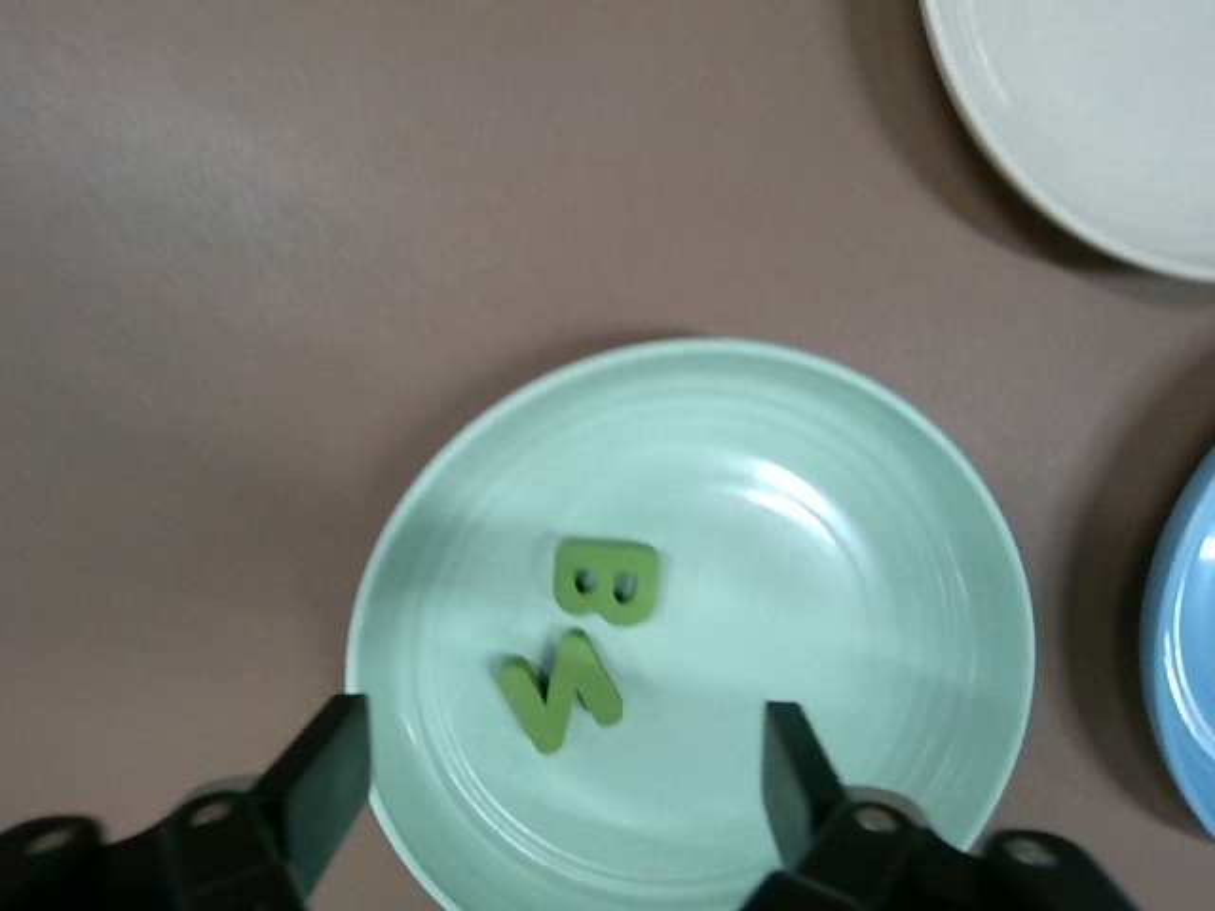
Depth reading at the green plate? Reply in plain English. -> Around 23 centimetres.
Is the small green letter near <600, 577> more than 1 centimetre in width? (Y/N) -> Y
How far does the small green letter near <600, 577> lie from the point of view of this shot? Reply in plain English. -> Approximately 22 centimetres.
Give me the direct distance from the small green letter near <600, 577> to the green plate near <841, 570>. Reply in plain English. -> Best guess: 7 centimetres.
